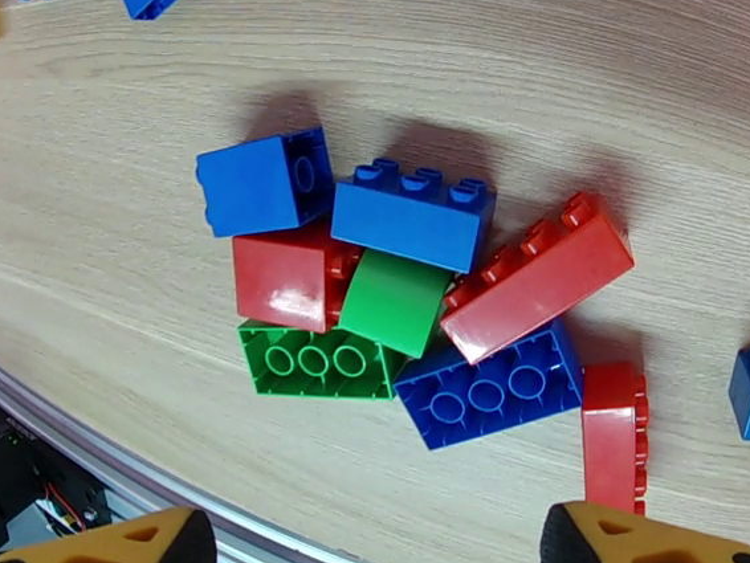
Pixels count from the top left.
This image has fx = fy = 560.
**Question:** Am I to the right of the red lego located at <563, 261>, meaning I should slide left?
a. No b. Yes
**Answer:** a. No

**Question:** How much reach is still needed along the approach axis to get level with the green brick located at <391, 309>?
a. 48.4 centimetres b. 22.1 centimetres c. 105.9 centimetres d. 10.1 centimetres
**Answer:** d. 10.1 centimetres

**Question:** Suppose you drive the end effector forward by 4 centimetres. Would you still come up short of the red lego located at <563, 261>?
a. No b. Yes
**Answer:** b. Yes

